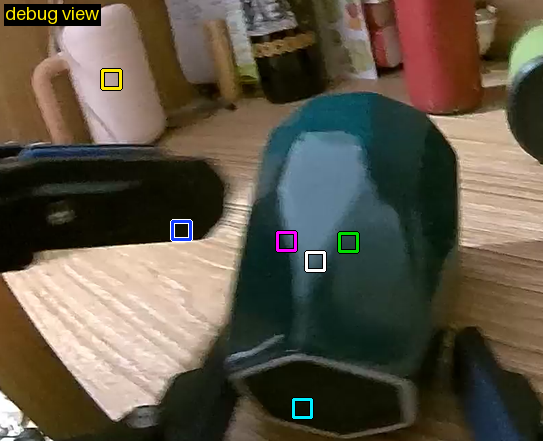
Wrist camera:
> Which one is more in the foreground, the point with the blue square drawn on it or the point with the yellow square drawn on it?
point with the blue square drawn on it
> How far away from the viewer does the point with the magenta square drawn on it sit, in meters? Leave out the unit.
0.097
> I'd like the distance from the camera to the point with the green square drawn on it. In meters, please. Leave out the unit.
0.092
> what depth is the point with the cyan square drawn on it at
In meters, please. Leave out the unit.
0.096
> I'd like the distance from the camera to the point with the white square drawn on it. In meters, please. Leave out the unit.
0.090
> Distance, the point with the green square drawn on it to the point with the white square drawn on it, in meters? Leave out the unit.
0.009
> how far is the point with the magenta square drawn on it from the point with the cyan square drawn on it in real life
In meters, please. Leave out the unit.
0.042
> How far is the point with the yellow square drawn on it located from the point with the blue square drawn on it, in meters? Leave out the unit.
0.344
